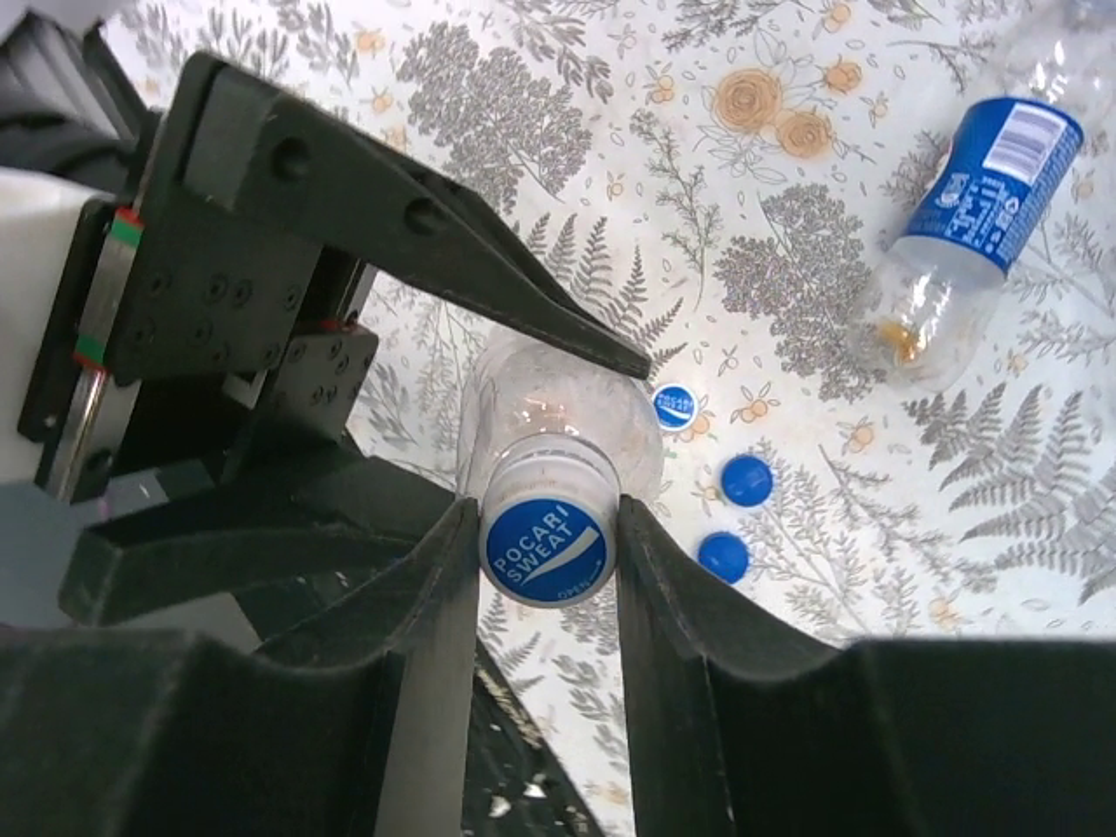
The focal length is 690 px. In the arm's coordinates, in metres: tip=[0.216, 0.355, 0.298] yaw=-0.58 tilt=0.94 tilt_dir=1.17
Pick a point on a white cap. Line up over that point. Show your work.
White cap: at (551, 497)
Spot straight below the gripper: (552, 514)
Offset right in the image ~ 0.003 m
Offset up in the image ~ 0.004 m
Image right, in the arm's axes = (cos(yaw), sin(yaw)) = (cos(-0.58), sin(-0.58)) = (0.836, -0.548)
Image up, in the arm's axes = (-sin(yaw), cos(yaw)) = (0.548, 0.836)
Move = offset right * image right + offset up * image up = 0.003 * (0.836, -0.548) + 0.004 * (0.548, 0.836) = (0.005, 0.002) m
Target = tip + move = (0.216, 0.355) + (0.005, 0.002) = (0.221, 0.357) m
Distance to move = sqrt(0.005**2 + 0.002**2) = 0.005 m
Lined up already (within 0.02 m)? 0.005 < 0.02, so yes
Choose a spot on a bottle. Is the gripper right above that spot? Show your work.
Bottle: at (560, 436)
Spot straight below the gripper: (552, 514)
Offset right in the image ~ 0.000 m
Offset up in the image ~ 0.017 m
Image right, in the arm's axes = (cos(yaw), sin(yaw)) = (cos(-0.58), sin(-0.58)) = (0.836, -0.548)
Image up, in the arm's axes = (-sin(yaw), cos(yaw)) = (0.548, 0.836)
Move = offset right * image right + offset up * image up = 0.000 * (0.836, -0.548) + 0.017 * (0.548, 0.836) = (0.009, 0.014) m
Target = tip + move = (0.216, 0.355) + (0.009, 0.014) = (0.225, 0.369) m
Distance to move = sqrt(0.009**2 + 0.014**2) = 0.017 m
Lined up (within 0.02 m)? 0.017 < 0.02, so yes
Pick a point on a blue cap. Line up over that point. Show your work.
Blue cap: at (745, 478)
Spot straight below the gripper: (552, 514)
Offset right in the image ~ 0.048 m
Offset up in the image ~ 0.000 m
Image right, in the arm's axes = (cos(yaw), sin(yaw)) = (cos(-0.58), sin(-0.58)) = (0.836, -0.548)
Image up, in the arm's axes = (-sin(yaw), cos(yaw)) = (0.548, 0.836)
Move = offset right * image right + offset up * image up = 0.048 * (0.836, -0.548) + 0.000 * (0.548, 0.836) = (0.040, -0.026) m
Target = tip + move = (0.216, 0.355) + (0.040, -0.026) = (0.256, 0.329) m
Distance to move = sqrt(0.040**2 + (-0.026)**2) = 0.048 m
Lined up already (within 0.02 m)? 0.048 >= 0.02, so no
